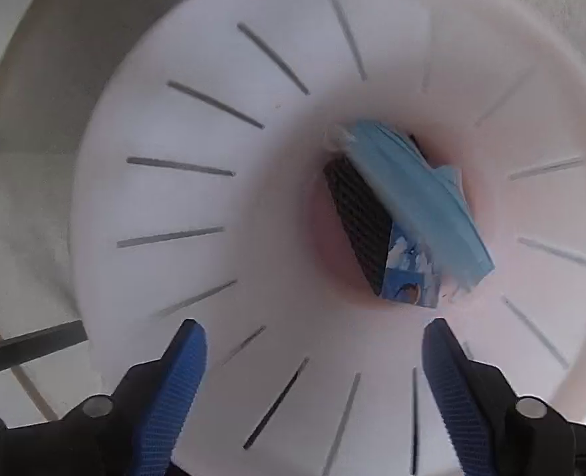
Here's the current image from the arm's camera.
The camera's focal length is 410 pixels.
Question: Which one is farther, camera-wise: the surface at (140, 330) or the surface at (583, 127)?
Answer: the surface at (140, 330)

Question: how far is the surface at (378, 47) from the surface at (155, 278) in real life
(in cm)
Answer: 18 cm

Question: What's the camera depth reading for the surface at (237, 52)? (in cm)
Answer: 19 cm

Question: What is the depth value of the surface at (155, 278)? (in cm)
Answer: 23 cm

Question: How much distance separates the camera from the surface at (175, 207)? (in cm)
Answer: 24 cm

